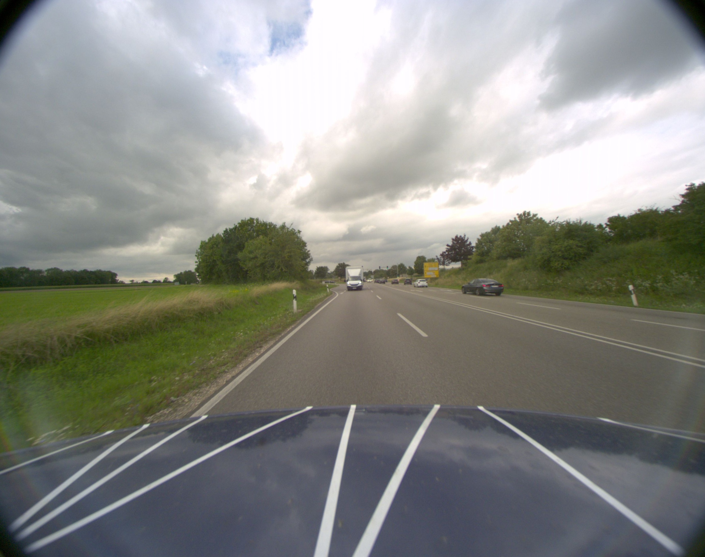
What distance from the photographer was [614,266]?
60.2 ft

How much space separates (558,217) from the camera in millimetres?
34323

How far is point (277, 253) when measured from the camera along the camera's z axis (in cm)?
3026

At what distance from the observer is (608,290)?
16302 millimetres

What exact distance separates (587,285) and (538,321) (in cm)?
1340

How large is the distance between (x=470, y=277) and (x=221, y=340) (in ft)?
130

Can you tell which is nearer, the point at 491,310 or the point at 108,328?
the point at 108,328

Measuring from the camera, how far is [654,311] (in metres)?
11.0

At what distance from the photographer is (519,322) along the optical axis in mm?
8823

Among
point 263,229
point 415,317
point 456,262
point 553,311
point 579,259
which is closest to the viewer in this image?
point 415,317

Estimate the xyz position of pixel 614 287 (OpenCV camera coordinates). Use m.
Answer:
(16.81, 0.41, 15.98)

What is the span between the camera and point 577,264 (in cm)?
2216

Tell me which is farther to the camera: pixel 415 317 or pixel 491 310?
pixel 491 310

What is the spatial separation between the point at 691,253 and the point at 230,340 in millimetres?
25017

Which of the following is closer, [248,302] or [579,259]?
[248,302]

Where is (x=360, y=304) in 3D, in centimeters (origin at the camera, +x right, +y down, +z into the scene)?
(41, 143, 1528)

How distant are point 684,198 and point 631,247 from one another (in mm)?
5740

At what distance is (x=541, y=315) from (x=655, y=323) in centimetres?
306

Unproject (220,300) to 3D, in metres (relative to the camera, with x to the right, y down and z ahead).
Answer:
(-5.91, 0.86, 10.98)

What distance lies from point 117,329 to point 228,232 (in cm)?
3638

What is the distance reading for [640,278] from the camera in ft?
50.2

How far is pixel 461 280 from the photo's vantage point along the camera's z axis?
4219 centimetres

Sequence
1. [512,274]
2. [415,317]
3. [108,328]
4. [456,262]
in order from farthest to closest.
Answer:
1. [456,262]
2. [512,274]
3. [415,317]
4. [108,328]
